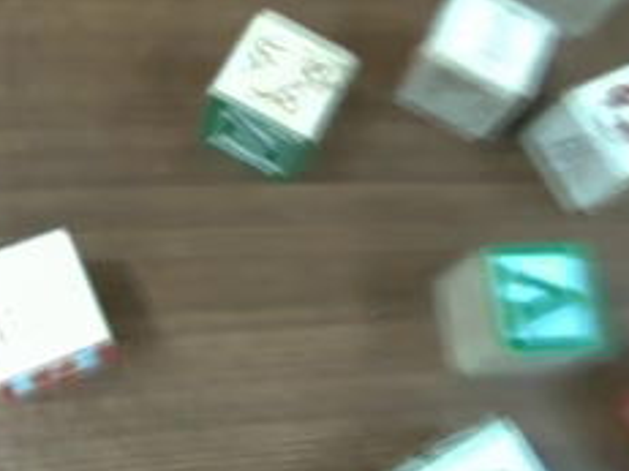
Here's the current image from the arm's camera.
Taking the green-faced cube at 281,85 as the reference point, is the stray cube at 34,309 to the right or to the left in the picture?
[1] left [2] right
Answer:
[1]
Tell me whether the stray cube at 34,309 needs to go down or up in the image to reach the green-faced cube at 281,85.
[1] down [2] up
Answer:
[2]
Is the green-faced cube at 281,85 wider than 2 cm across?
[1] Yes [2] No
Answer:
[1]
